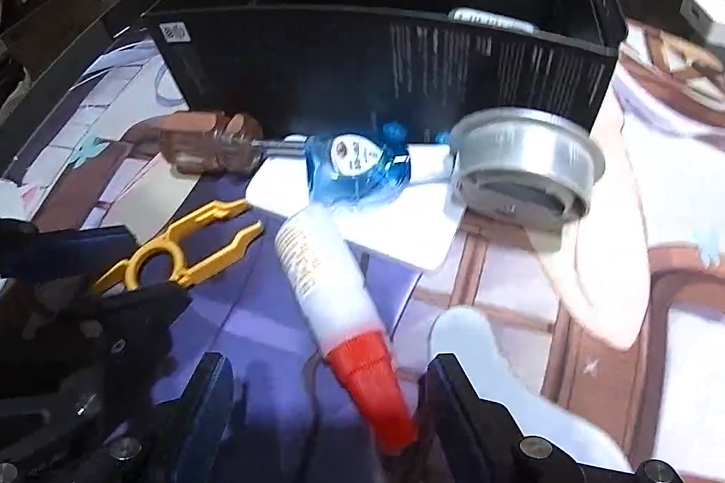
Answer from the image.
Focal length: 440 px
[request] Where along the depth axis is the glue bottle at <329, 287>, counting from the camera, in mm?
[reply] approx. 134 millimetres
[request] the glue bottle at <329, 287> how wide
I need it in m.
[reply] approx. 0.021 metres
